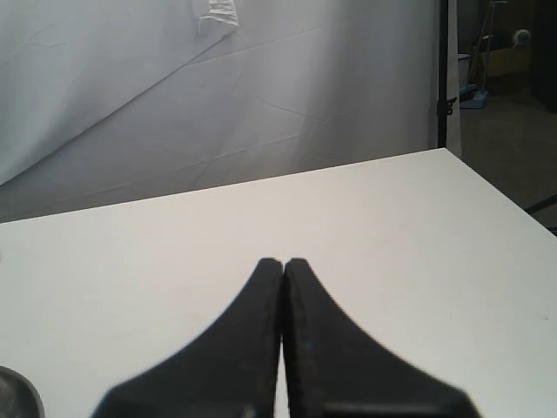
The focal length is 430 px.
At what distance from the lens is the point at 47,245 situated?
1.991 ft

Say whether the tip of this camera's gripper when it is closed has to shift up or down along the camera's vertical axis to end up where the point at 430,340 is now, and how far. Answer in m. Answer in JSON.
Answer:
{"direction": "down", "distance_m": 0.089}

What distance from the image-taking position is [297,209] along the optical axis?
59.3 centimetres

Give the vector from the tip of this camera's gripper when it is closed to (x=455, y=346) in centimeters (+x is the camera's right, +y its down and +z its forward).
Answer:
(14.1, 9.1, 22.8)

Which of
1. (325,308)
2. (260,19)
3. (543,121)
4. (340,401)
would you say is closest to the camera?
(340,401)

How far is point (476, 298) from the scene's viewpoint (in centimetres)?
39.0

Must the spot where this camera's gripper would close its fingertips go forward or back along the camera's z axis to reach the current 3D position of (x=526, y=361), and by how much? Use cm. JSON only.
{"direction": "forward", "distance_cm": 20.6}

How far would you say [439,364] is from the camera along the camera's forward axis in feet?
1.102

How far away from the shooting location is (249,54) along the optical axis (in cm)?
101.8

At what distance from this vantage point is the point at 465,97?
2.837 m

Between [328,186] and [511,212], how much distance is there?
24.1cm

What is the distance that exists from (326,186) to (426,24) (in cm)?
59.6

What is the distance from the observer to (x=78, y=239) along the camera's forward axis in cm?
61.0

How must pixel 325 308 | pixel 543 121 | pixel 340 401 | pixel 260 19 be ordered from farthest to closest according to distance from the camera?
pixel 543 121 → pixel 260 19 → pixel 325 308 → pixel 340 401

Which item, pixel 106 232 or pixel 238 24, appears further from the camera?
pixel 238 24

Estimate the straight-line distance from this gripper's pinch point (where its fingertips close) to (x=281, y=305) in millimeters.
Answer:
24

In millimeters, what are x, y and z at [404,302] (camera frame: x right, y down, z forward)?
(118, 103, 401)

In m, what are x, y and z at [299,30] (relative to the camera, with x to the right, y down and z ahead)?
(0.051, -0.375, 1.001)

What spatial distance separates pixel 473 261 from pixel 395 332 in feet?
0.412

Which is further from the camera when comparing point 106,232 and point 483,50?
point 483,50

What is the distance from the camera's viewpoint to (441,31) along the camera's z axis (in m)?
0.991

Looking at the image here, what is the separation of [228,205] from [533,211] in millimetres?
1038

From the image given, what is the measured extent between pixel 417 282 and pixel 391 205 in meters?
0.155

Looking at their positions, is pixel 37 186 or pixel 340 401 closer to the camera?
pixel 340 401

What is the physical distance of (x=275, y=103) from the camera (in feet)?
3.520

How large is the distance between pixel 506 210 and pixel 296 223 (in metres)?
0.249

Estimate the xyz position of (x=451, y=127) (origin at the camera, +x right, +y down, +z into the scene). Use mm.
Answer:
(434, -160, 1079)
